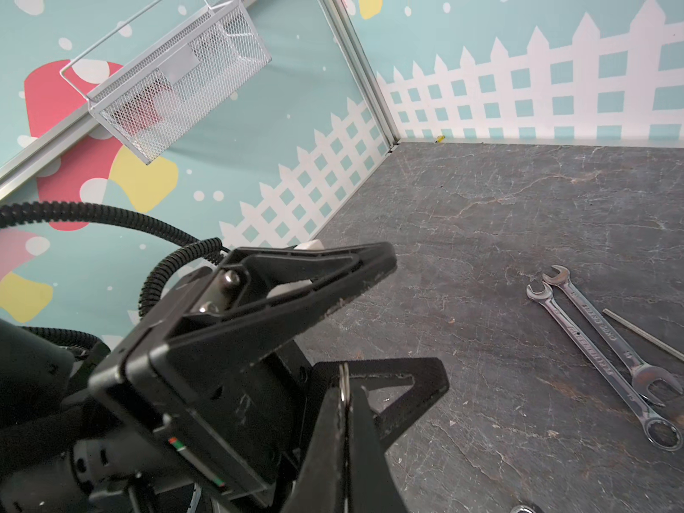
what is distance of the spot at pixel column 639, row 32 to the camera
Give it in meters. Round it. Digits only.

0.33

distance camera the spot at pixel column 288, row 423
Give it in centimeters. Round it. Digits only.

14

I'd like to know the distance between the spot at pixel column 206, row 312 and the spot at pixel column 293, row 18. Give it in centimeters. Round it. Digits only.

70

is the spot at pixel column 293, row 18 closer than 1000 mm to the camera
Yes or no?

yes

